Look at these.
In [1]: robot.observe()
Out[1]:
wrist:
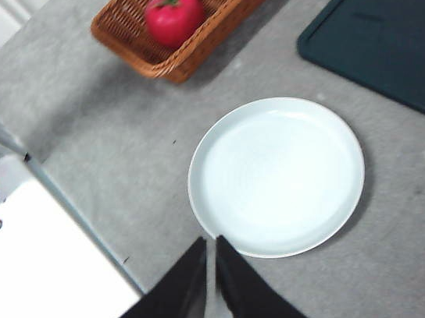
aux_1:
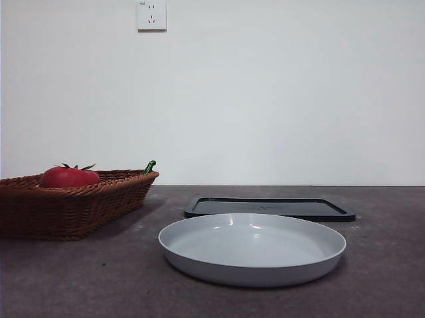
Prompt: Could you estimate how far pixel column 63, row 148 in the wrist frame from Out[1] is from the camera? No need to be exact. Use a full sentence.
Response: The depth of pixel column 63, row 148 in the wrist frame from Out[1] is 53 cm.

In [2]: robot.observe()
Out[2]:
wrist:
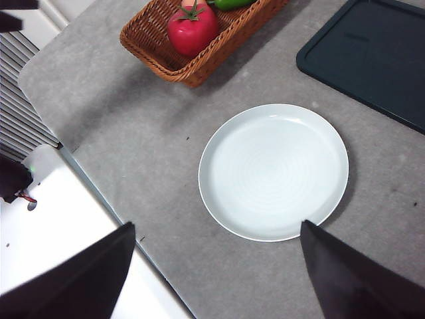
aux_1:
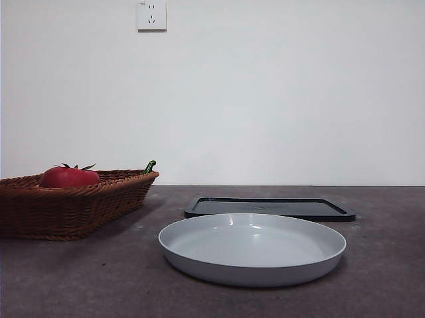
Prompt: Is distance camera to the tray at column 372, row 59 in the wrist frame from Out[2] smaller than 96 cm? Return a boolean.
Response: true

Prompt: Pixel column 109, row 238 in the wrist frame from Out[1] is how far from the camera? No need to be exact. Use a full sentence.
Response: Pixel column 109, row 238 in the wrist frame from Out[1] lies at roughly 43 cm from the camera.

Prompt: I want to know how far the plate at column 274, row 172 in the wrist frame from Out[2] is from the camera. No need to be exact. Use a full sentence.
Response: Measured from the camera, the plate at column 274, row 172 in the wrist frame from Out[2] is 38 cm away.

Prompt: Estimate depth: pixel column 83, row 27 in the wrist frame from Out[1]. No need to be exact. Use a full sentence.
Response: From where the picture was taken, pixel column 83, row 27 in the wrist frame from Out[1] is about 64 cm away.

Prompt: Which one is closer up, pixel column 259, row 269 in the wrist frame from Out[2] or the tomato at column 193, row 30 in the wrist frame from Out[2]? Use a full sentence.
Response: Comparing how far pixel column 259, row 269 in the wrist frame from Out[2] and the tomato at column 193, row 30 in the wrist frame from Out[2] are from the camera, the nearer is pixel column 259, row 269 in the wrist frame from Out[2].

